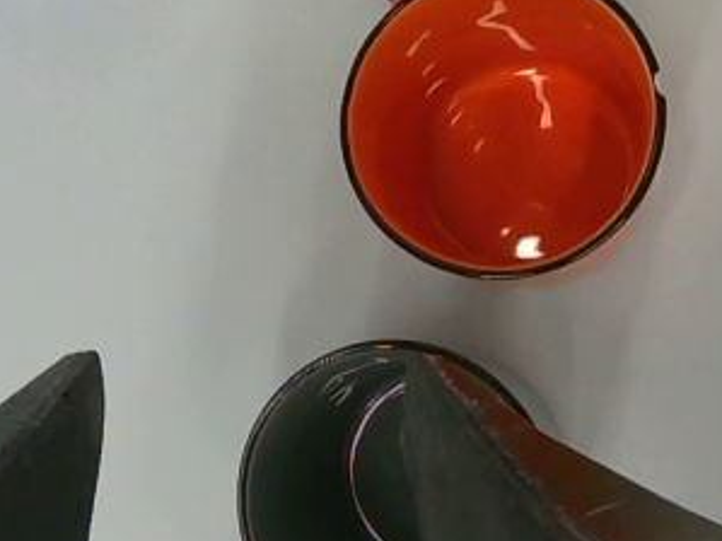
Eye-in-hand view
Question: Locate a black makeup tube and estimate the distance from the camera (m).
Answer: no black makeup tube visible

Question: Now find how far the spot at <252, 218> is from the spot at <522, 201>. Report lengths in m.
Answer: 0.106 m

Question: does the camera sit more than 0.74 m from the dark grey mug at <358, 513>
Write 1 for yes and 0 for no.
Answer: 0

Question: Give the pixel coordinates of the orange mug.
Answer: <501, 117>

